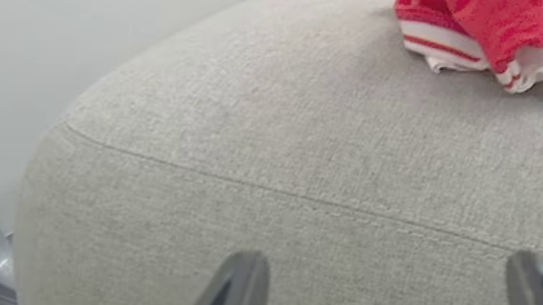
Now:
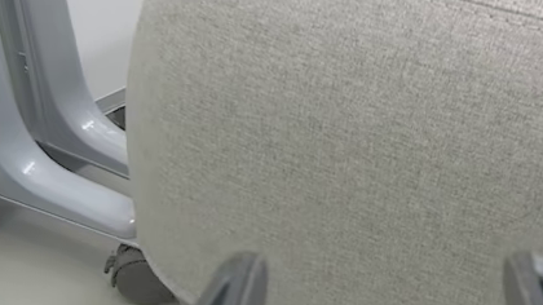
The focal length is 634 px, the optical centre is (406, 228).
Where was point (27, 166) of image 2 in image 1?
out of view
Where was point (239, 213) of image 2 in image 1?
out of view
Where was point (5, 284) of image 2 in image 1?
out of view
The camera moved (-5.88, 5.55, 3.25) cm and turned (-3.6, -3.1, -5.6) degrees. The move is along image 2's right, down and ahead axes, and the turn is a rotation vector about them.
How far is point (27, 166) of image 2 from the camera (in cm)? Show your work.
Same point in image 1: out of view, so can't triangulate
Estimated depth ≈ 53.4 cm
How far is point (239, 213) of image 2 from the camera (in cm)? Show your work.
Same point in image 1: out of view, so can't triangulate
Estimated depth ≈ 32.9 cm
